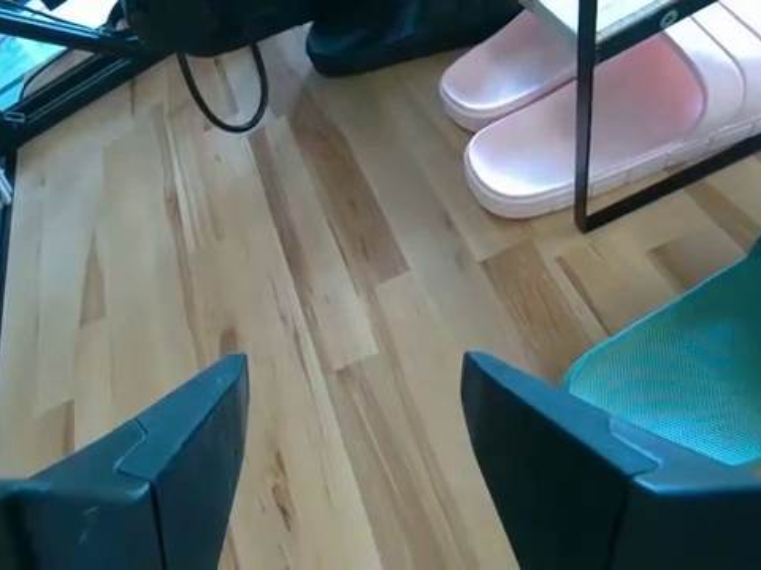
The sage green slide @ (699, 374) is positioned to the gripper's right.
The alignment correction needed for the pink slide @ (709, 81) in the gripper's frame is 21.8 centimetres to the right and 6.3 centimetres up.
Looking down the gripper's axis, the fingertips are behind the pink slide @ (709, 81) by 22.2 centimetres.
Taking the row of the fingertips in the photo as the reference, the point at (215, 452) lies below it.
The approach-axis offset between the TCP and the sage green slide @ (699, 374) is 13.2 centimetres.
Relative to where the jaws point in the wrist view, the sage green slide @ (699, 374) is 7.8 centimetres down.
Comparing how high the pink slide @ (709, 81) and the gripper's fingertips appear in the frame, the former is higher.
